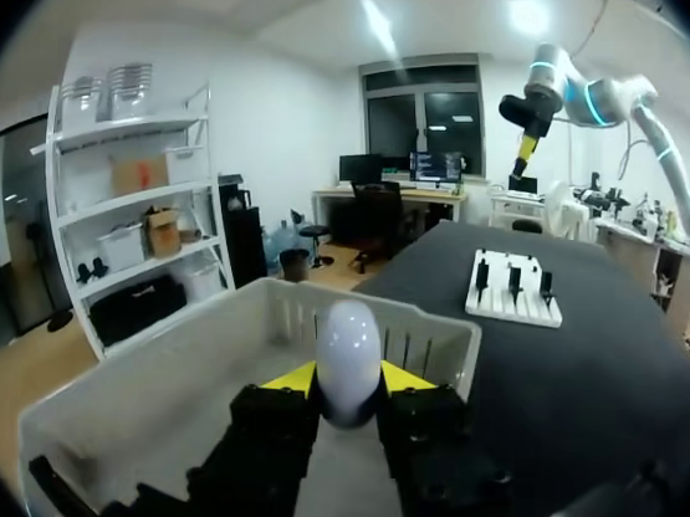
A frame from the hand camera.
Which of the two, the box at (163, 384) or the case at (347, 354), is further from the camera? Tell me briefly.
The box.
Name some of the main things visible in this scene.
Shelves, robot arm, monitors, office chair, window, table
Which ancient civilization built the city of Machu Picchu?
Machu Picchu was built by the Inca, in the 15th century.
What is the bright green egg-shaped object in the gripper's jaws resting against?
The egg-shaped object is white, not green; it's held between the jaws.
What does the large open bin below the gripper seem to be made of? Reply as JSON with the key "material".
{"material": "plastic"}
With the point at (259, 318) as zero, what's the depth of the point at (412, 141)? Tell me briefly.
by 275 cm
